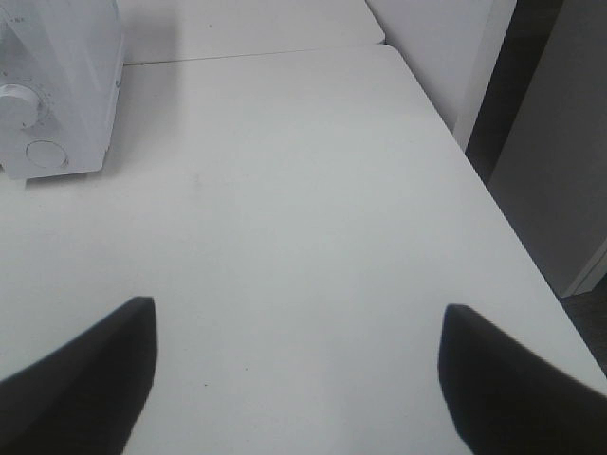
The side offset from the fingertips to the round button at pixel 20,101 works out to 241 millimeters to the left.
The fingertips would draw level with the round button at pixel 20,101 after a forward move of 328 millimeters.
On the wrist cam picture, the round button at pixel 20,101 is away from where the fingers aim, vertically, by 12 millimeters up.
